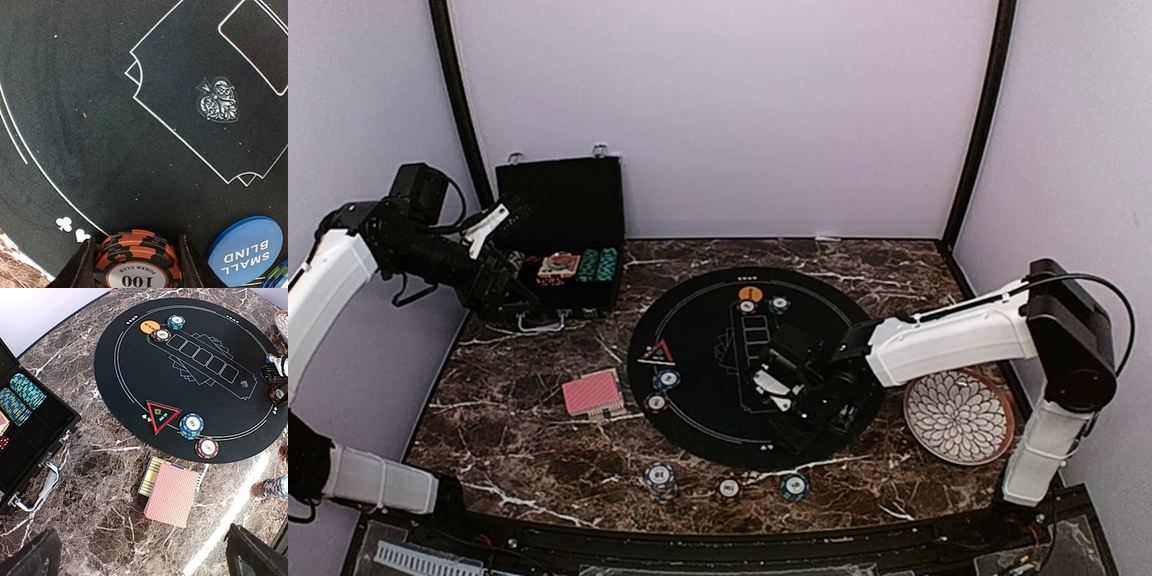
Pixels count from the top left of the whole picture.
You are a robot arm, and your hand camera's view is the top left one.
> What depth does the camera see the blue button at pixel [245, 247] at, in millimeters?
Somewhere near 91 millimeters.
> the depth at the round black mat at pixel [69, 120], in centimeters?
8.6 centimeters or so.
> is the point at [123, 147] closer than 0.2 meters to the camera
Yes.
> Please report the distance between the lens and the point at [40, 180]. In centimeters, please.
It's roughly 8.9 centimeters from the lens.
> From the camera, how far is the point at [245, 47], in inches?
Around 3.2 inches.
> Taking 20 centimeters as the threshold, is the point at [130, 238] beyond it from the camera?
No.
